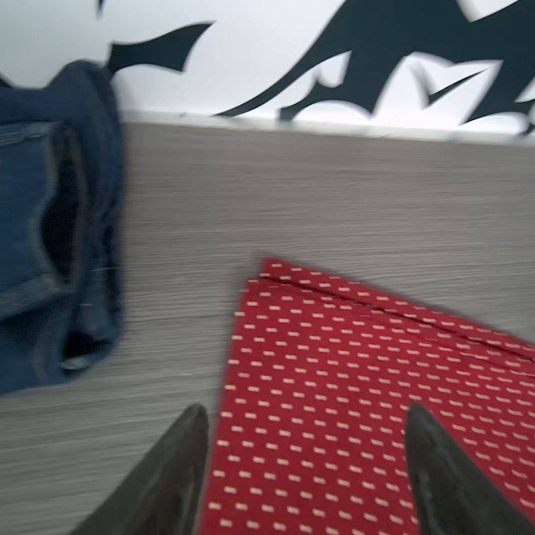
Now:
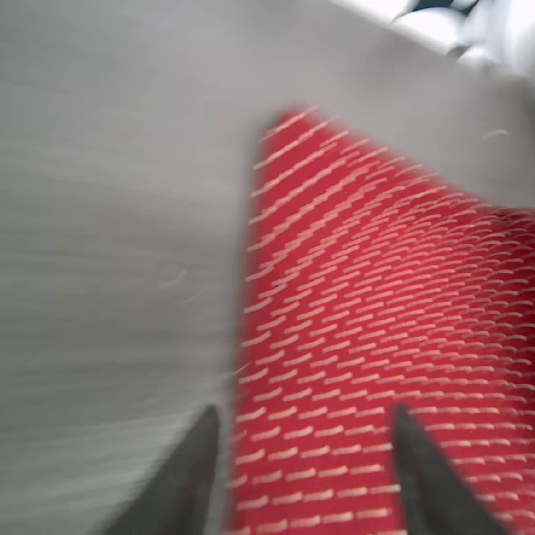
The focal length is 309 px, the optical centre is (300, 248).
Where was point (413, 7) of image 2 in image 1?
[469, 116]
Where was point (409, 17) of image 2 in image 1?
[469, 124]
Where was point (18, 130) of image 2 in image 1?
[213, 368]
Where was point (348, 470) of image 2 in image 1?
out of view
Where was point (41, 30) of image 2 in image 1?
[211, 285]
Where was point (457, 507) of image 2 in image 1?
on the gripper
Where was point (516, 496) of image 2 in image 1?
out of view
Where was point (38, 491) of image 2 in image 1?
out of view
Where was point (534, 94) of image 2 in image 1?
out of view
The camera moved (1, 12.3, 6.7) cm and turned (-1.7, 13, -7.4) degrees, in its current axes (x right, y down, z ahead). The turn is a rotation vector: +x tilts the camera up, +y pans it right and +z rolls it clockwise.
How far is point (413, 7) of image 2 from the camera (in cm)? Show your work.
In image 1: (469, 116)
Lens distortion: small, but non-square pixels can throw off triangulation
Estimated depth: about 36.8 cm
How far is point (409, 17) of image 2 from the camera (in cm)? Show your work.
In image 1: (469, 124)
Lens distortion: small, but non-square pixels can throw off triangulation
Estimated depth: about 37.7 cm
